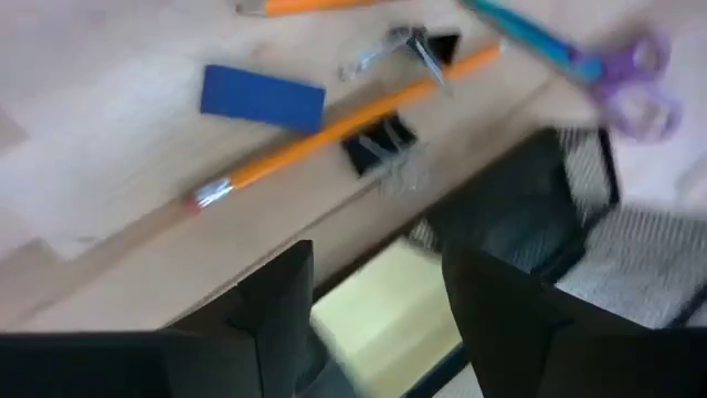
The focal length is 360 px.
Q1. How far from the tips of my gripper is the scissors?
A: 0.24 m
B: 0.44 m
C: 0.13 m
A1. A

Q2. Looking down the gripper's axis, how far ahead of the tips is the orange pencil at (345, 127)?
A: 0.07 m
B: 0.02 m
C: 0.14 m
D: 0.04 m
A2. A

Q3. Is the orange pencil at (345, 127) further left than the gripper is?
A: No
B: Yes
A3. B

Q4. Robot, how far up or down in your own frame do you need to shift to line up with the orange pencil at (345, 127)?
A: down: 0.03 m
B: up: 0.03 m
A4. B

